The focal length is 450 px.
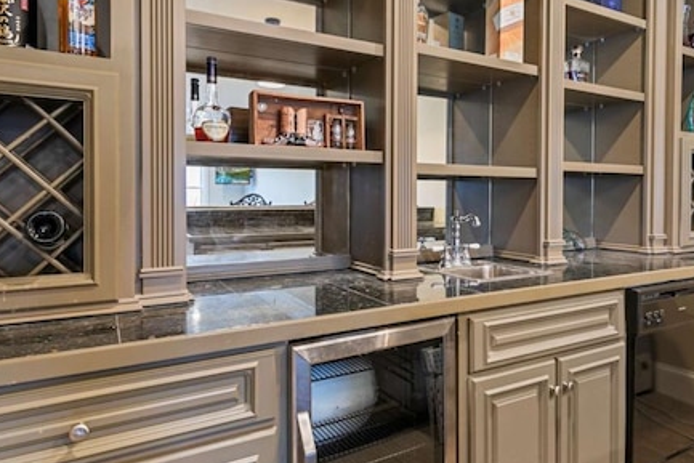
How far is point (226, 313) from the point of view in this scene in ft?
3.79

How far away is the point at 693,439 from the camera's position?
189 centimetres

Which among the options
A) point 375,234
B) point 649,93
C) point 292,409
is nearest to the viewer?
point 292,409

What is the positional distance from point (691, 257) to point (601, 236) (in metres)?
0.40

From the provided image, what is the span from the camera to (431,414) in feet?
4.35

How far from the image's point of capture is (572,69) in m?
2.25

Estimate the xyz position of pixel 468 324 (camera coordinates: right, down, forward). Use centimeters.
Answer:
(35, 27, 133)

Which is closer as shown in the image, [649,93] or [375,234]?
[375,234]

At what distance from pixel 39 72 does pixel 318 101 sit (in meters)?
0.81

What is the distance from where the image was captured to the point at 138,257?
1207 mm

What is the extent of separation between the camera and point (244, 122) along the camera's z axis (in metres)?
1.56

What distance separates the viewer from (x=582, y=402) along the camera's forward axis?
1576 millimetres

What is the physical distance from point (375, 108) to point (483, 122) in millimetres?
756

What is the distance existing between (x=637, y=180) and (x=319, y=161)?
1.74 m

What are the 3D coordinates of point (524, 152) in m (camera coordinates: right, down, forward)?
(0.78, -0.35, 1.95)

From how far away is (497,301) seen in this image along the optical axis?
1361mm

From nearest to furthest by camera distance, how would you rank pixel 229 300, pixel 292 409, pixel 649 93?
pixel 292 409 → pixel 229 300 → pixel 649 93

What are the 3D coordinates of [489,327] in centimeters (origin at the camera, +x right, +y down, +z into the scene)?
(42, 28, 136)

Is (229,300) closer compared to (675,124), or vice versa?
(229,300)

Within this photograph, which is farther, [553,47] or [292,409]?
[553,47]

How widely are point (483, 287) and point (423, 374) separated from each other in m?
0.34

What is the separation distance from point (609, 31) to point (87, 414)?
2.67m

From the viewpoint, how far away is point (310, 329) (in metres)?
1.09
